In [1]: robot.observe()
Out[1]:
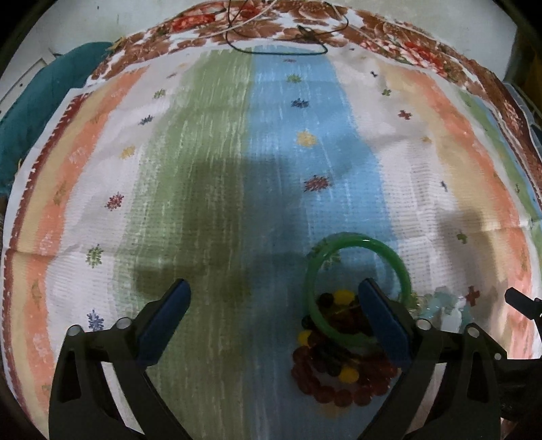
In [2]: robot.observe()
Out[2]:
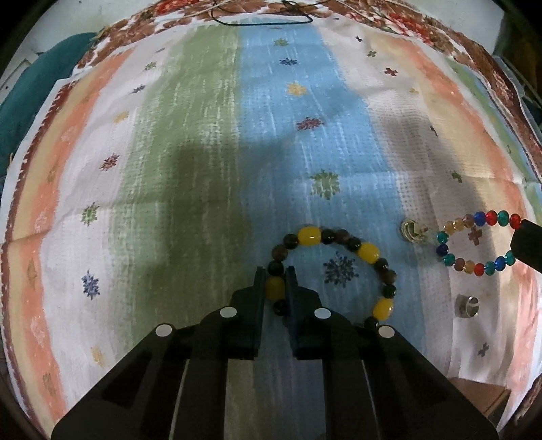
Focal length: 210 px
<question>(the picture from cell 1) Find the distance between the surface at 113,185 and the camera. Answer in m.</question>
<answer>0.162 meters</answer>
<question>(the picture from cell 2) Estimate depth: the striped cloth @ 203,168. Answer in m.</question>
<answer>0.142 meters</answer>
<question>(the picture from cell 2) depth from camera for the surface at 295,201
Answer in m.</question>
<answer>0.134 meters</answer>
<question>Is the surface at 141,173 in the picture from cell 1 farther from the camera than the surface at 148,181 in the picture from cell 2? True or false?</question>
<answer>True</answer>
